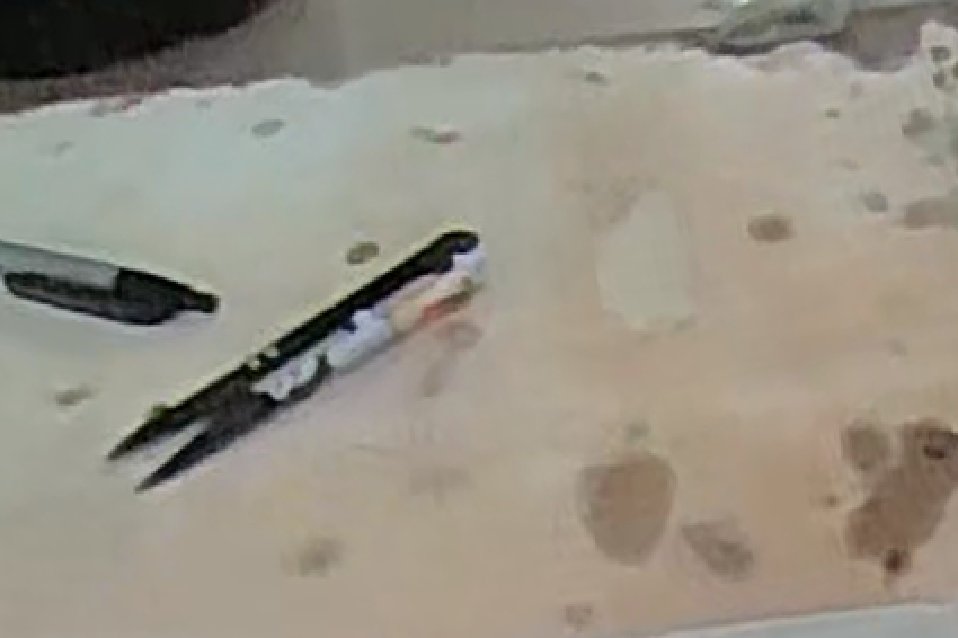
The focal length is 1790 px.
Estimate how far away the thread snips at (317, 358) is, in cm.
45.0
